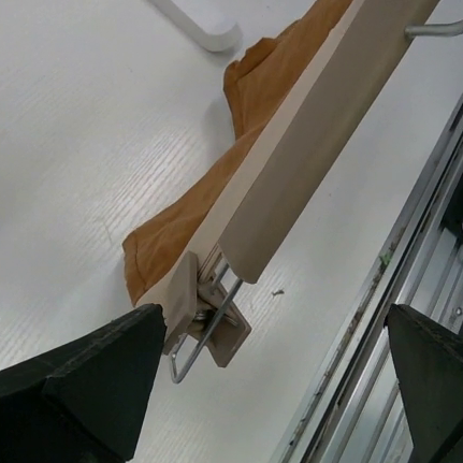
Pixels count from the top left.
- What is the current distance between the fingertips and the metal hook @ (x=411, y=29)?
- Approximately 3.9 inches.
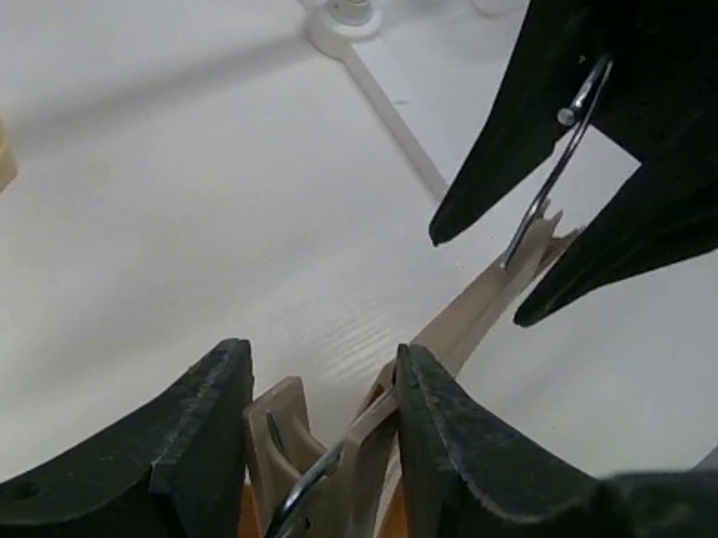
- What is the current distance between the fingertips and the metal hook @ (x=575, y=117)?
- Approximately 5.4 inches.
